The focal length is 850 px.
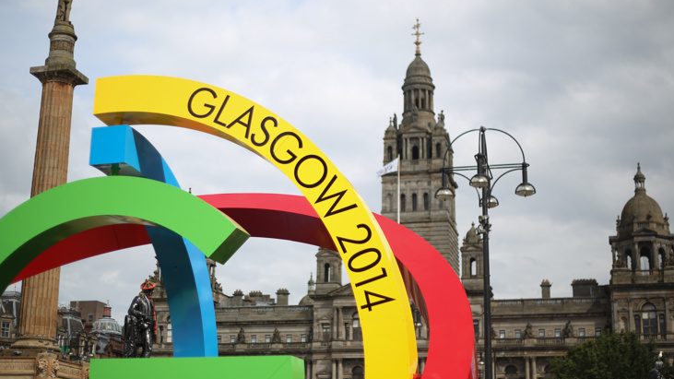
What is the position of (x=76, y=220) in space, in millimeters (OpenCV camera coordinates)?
(-4376, 528, 14228)

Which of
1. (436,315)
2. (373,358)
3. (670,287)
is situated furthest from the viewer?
(670,287)

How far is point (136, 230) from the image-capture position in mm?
17444

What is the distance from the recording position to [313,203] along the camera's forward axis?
1397cm

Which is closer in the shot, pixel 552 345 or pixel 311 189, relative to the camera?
pixel 311 189

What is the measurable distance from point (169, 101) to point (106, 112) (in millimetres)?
1126

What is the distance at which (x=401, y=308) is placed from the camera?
43.3ft

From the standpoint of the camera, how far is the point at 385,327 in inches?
521

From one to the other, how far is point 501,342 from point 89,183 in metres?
70.0

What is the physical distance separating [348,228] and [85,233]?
6103 mm

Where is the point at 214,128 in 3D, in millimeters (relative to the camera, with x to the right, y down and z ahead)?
(-2089, -1037, 14429)

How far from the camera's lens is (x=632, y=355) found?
59.4m

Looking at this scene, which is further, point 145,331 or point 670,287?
point 670,287

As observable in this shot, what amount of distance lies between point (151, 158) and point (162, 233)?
1.46 m

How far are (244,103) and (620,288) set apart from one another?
70082mm

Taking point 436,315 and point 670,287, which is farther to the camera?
point 670,287

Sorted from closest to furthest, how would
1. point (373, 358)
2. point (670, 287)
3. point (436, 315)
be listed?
point (373, 358)
point (436, 315)
point (670, 287)

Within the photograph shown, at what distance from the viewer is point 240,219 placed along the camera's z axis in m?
17.6

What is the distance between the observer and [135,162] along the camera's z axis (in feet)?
49.2

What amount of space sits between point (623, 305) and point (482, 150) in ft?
198

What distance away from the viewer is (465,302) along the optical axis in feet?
51.6

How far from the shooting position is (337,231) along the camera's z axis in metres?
13.8

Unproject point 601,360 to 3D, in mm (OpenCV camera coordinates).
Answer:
(18376, 11848, 59278)
